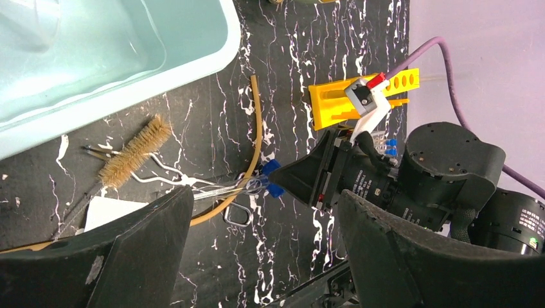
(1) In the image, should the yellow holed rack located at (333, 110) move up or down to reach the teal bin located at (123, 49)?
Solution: Up.
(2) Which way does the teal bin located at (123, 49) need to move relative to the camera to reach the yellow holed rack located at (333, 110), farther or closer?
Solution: Farther.
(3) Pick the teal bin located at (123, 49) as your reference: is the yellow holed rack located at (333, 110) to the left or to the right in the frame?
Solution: Right.
